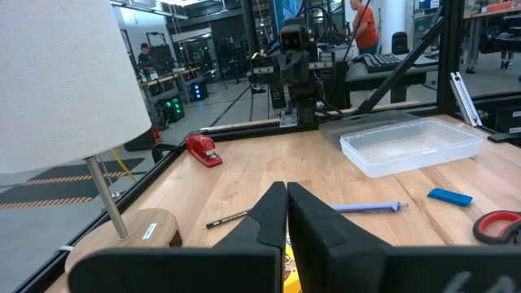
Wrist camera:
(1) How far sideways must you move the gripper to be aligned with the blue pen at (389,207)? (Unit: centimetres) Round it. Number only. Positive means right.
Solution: 16
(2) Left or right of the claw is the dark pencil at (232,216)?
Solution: left
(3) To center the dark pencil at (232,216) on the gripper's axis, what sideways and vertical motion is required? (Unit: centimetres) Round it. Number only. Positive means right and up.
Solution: [-6, -18]
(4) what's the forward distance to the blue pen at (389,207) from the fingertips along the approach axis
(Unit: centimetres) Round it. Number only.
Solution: 22
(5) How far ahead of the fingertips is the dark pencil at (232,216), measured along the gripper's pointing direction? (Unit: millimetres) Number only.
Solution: 253
